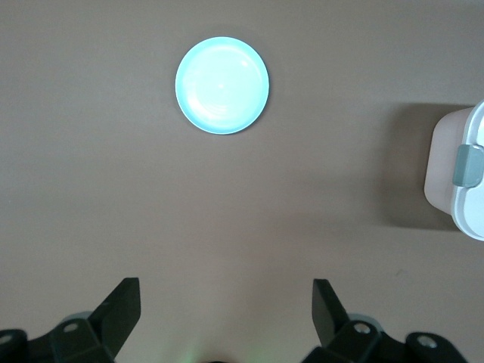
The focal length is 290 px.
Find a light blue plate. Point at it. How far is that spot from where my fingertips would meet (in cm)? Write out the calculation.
Where the fingertips would meet: pixel (226, 295), depth ≈ 16.4 cm
Light blue plate: pixel (222, 85), depth ≈ 58.1 cm
Forward = object depth - fingertip depth = 58.1 - 16.4 = 41.7 cm
Right of the fingertips ≈ -3.3 cm
Down from the fingertips ≈ -25.9 cm
Total distance = √(forward² + right² + down²) = √(41.7² + (-3.3)² + (-25.9)²) = 49.2 cm
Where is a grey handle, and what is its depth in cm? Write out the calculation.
Location: (461, 171)
Edge pixels: (466, 188), (473, 145)
Span in the image = √((473 - 466)² + (188 - 145)²) = 44 px
Actual span ≈ 6.5 cm
Depth = focal length · actual span / span in the image = 290 · 6.5 / 44 = 42.8 cm
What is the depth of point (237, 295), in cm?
66.4
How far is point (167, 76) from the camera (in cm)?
59.1
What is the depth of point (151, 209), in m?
0.638
